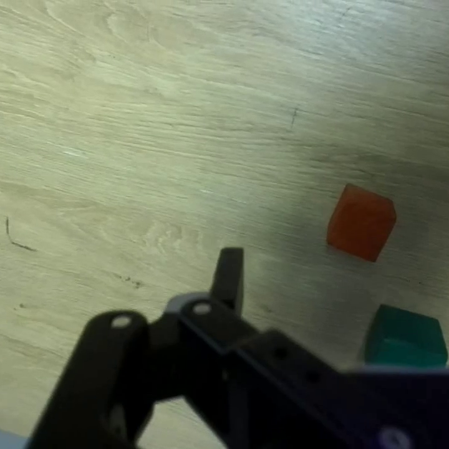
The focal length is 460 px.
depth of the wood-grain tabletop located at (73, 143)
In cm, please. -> 38.4 cm.
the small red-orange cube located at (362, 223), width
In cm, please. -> 4.5 cm.
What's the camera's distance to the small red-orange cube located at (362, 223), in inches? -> 13.3 in.
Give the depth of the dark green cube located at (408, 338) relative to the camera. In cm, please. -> 35.6 cm.
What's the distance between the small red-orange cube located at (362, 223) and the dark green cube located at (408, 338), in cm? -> 10.0 cm.
